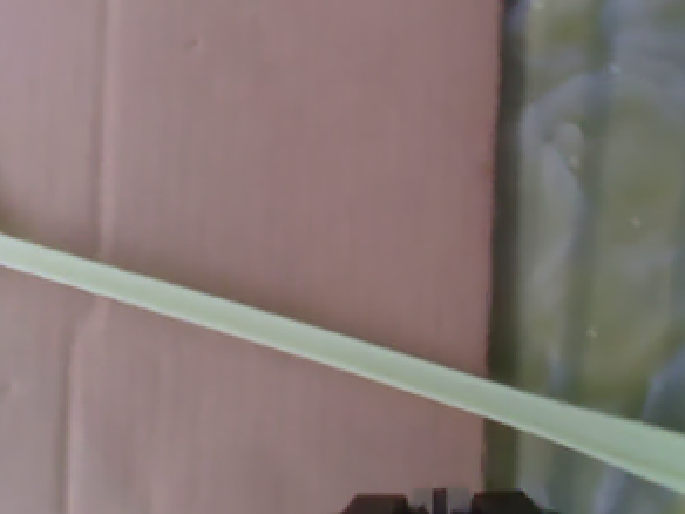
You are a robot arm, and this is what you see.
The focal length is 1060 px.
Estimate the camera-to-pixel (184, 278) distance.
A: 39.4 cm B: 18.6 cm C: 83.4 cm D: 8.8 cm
A
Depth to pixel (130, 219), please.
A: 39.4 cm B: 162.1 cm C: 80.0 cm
A
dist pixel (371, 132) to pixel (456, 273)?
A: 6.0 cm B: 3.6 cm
A
